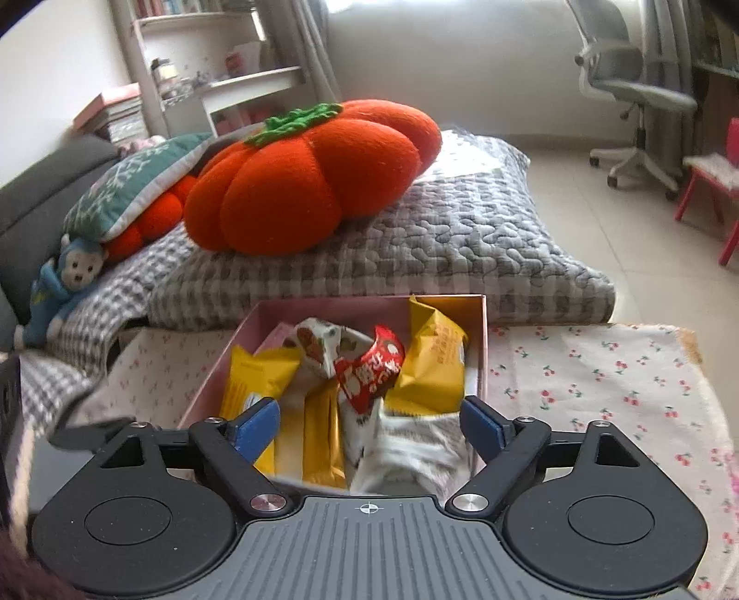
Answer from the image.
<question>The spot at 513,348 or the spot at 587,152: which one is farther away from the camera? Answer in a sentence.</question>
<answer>The spot at 587,152 is the farther one.</answer>
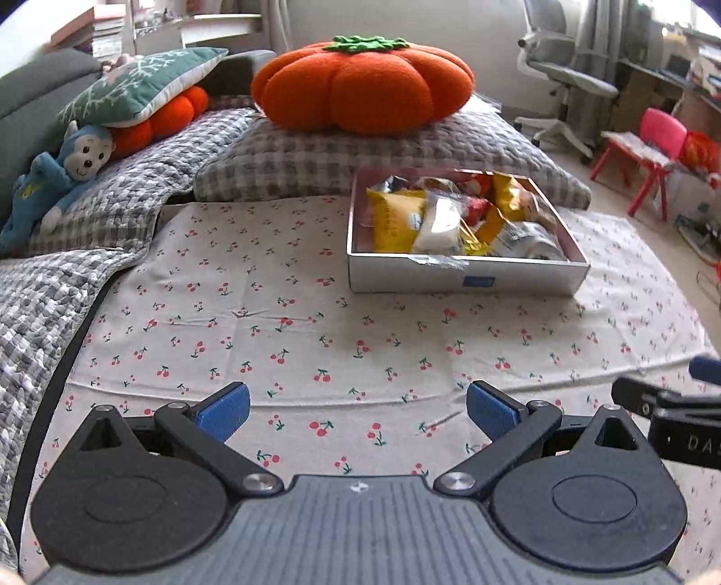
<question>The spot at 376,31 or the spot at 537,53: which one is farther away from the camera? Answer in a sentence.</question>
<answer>The spot at 376,31 is the farther one.</answer>
